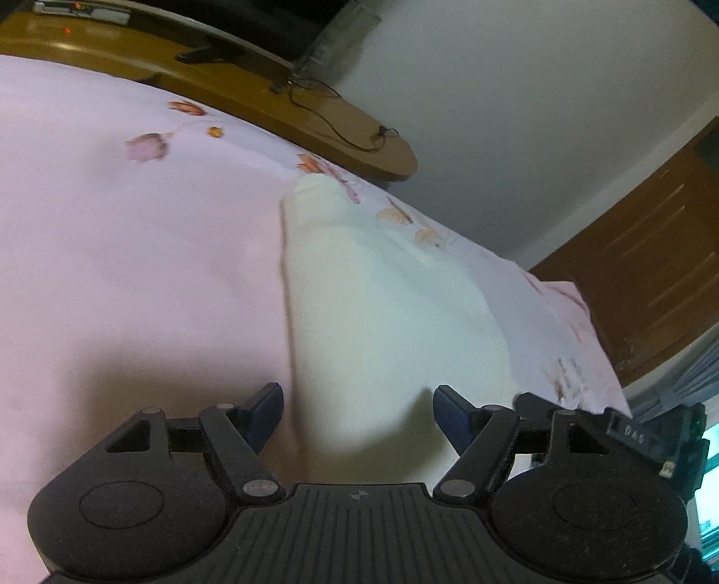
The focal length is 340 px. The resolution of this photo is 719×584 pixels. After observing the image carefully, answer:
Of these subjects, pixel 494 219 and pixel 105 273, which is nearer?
pixel 105 273

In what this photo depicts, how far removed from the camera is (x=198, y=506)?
5.1 centimetres

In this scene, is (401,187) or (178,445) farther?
(401,187)

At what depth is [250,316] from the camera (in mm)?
160

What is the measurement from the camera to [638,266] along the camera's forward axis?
4.149 ft

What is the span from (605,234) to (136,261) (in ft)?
6.445

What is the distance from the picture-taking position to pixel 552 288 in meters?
0.798

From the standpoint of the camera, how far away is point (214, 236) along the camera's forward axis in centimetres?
17.1

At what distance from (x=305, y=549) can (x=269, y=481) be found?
2.3cm

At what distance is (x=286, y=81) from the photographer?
63.9 cm

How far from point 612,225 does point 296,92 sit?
5.509 feet

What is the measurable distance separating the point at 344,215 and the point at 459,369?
11.6cm

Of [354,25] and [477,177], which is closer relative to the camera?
[354,25]

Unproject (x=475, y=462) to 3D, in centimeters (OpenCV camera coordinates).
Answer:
(2.8, 3.6, 7.2)

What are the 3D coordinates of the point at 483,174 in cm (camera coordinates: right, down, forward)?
(50.6, -55.6, 123.2)

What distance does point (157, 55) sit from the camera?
0.381 meters

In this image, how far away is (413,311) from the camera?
0.613ft

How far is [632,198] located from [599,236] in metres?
0.312

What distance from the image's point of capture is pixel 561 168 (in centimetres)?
125.0

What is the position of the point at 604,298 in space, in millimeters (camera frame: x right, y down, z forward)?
(1258, -60, 1402)

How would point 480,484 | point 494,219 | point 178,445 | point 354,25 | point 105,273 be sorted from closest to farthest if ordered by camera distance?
point 480,484 < point 178,445 < point 105,273 < point 354,25 < point 494,219

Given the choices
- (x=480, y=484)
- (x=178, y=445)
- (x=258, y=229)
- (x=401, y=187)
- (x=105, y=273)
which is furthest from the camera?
(x=401, y=187)

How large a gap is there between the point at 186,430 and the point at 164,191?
0.141 meters
